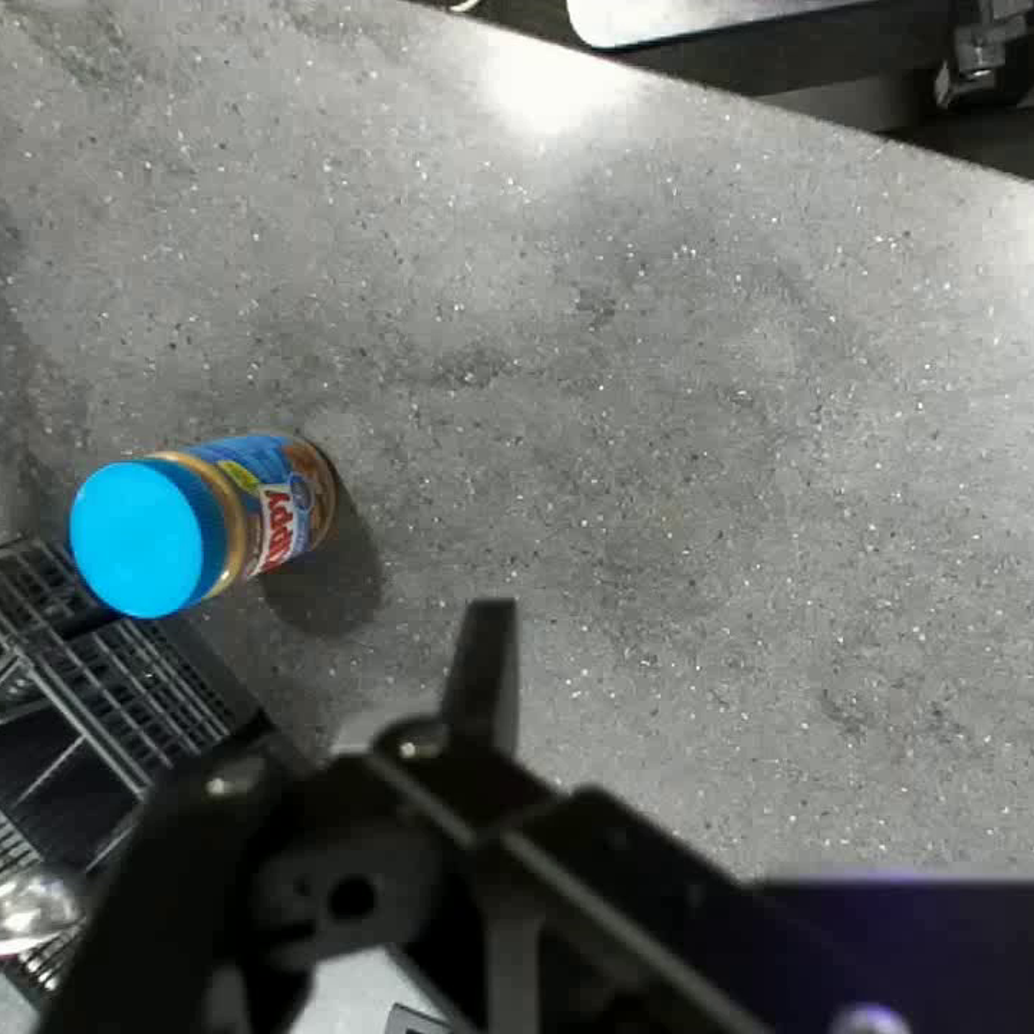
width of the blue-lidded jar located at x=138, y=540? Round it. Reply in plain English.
0.07 m, roughly.
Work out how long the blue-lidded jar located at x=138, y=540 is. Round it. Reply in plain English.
My estimate is 0.15 m.
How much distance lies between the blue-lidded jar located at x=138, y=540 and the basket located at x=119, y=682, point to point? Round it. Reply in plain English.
Roughly 0.12 m in a straight line.
